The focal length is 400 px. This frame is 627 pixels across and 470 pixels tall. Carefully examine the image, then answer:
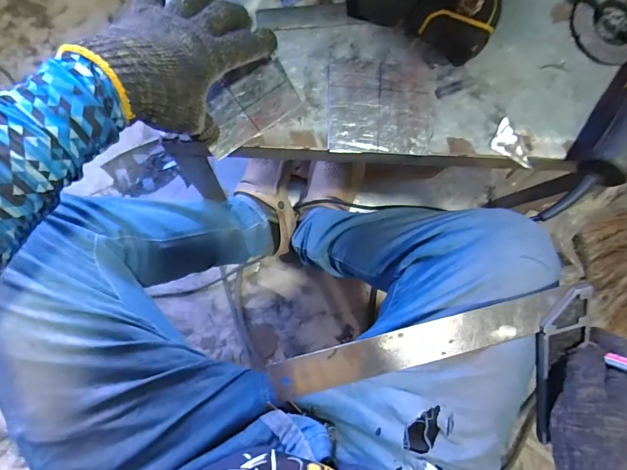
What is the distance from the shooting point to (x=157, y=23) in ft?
1.058

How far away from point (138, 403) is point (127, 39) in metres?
0.313

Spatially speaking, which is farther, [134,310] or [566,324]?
[134,310]

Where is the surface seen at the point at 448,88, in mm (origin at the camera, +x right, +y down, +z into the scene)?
(149, -161, 442)

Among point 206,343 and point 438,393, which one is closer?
point 438,393

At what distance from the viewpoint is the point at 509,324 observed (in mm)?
360

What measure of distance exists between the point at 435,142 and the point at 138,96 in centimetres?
30.3

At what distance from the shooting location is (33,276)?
353 millimetres

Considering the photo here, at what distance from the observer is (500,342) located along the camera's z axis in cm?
36.7

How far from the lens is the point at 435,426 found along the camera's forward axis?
0.366 meters

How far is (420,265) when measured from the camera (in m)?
0.442

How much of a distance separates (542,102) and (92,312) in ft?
1.734

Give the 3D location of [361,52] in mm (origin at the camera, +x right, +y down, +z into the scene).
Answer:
(53, -201, 443)

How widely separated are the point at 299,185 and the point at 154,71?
1.730 ft

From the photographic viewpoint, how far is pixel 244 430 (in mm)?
373

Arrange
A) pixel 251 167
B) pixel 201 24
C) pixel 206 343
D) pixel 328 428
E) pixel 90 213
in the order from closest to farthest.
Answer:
1. pixel 201 24
2. pixel 328 428
3. pixel 90 213
4. pixel 251 167
5. pixel 206 343

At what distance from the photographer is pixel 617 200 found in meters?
1.027

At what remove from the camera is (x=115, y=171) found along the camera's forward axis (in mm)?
910

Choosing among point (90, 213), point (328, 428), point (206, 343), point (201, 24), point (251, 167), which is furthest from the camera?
point (206, 343)

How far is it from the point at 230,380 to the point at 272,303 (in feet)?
1.735

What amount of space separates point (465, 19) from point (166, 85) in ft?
1.031

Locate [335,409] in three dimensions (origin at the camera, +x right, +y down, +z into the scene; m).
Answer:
(0.021, 0.168, 0.375)

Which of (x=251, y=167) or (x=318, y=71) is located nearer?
(x=318, y=71)
